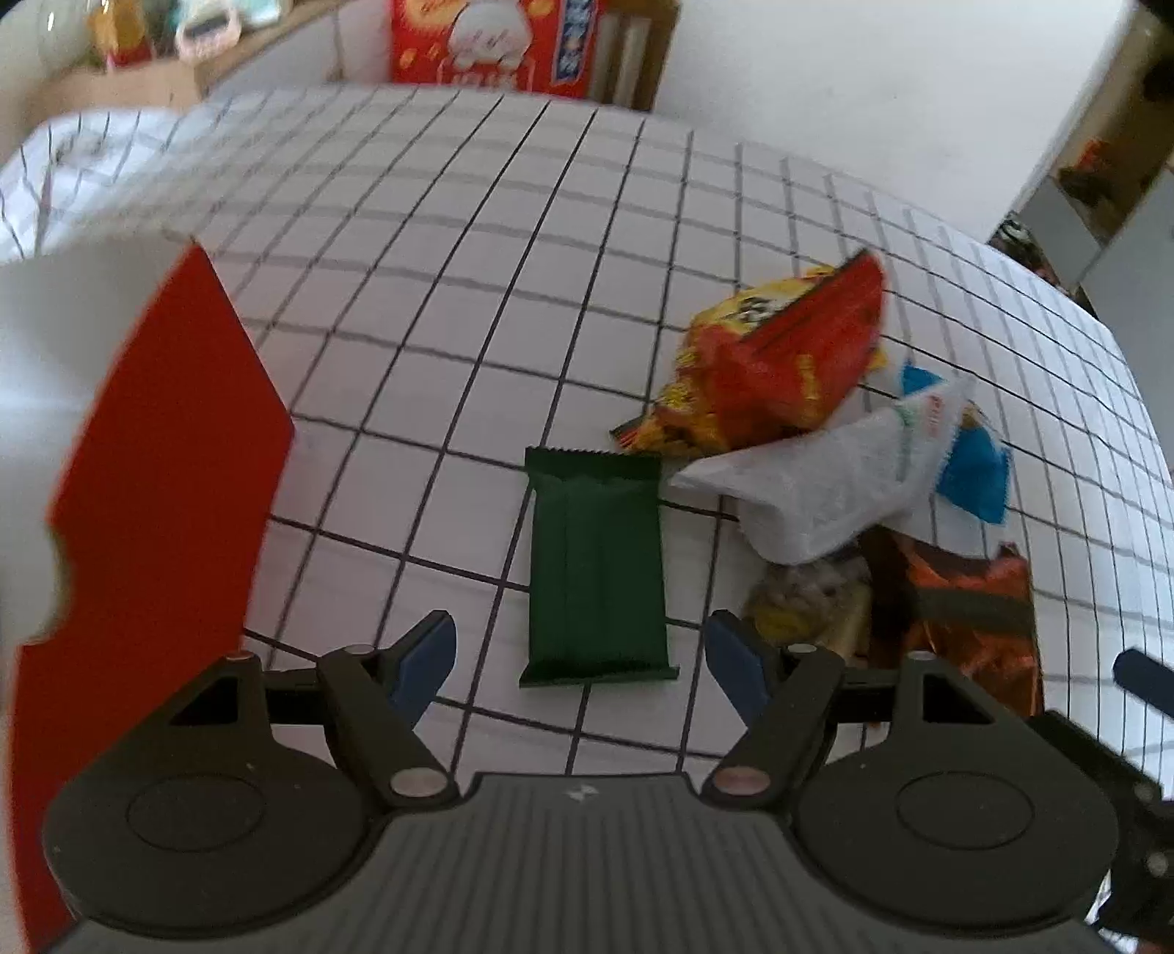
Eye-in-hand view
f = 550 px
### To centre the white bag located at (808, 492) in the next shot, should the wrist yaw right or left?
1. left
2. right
2

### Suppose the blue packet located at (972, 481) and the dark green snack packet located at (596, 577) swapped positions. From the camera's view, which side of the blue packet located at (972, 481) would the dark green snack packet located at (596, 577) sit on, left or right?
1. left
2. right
2

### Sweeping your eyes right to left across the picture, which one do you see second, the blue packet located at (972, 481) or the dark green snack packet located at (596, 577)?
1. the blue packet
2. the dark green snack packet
2

